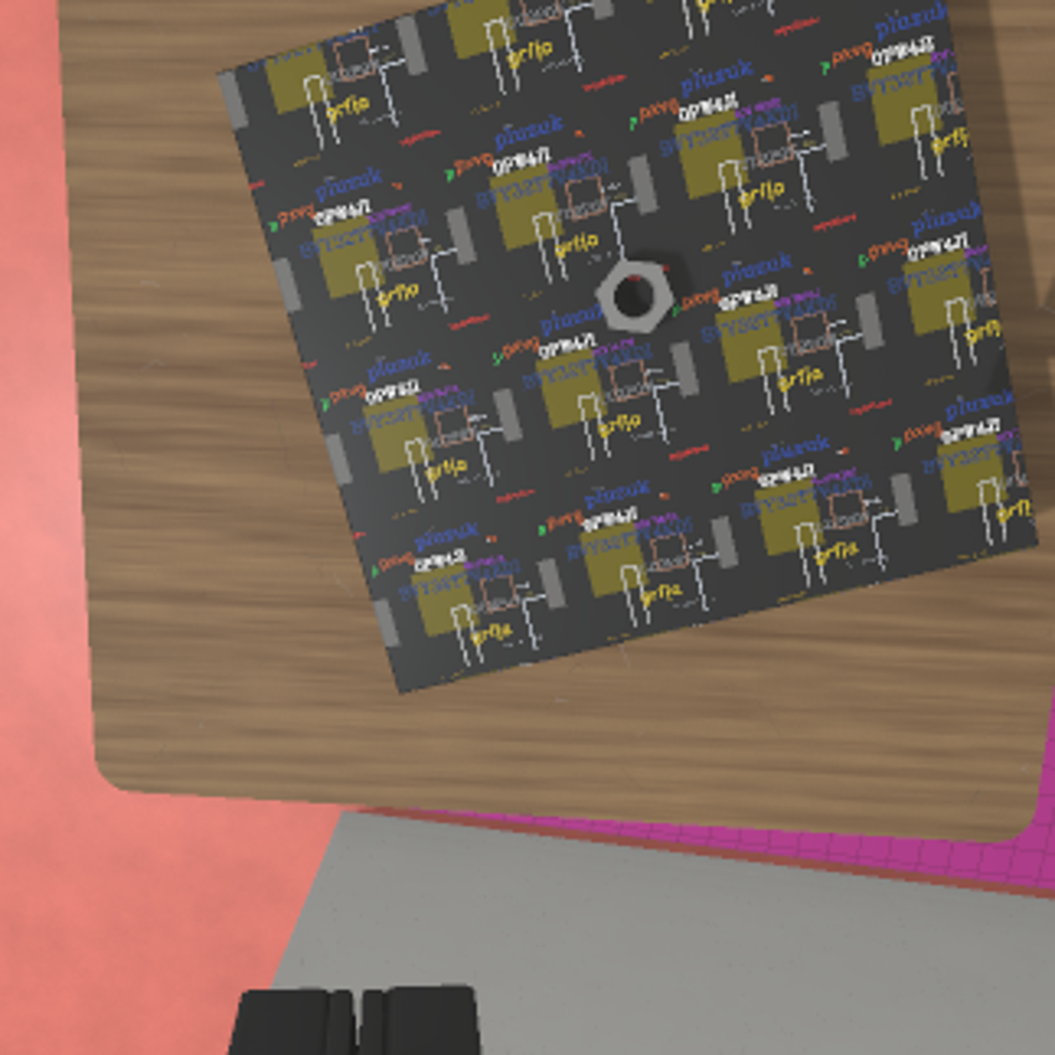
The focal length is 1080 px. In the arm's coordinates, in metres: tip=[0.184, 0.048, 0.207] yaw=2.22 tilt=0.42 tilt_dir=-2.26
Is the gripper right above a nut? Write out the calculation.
Nut: pixel (658, 295)
Where the gripper would land: (482, 568)
Error right in the picture ≈ 0.051 m
Error up in the picture ≈ 0.083 m
Picture right, in the arm's axes = (cos(yaw), sin(yaw)) = (cos(2.22), sin(2.22)) = (-0.605, 0.797)
Picture up, in the arm's axes = (-sin(yaw), cos(yaw)) = (-0.797, -0.605)
Move = error right × picture right + error up × picture up = 0.051 × (-0.605, 0.797) + 0.083 × (-0.797, -0.605) = (-0.097, -0.010) m
Target = tip + move = (0.184, 0.048) + (-0.097, -0.010) = (0.087, 0.038) m
Length of the move = √((-0.097)² + (-0.010)²) = 0.098 m
Lined up (within 0.02 m)? 0.098 ≥ 0.02, so no
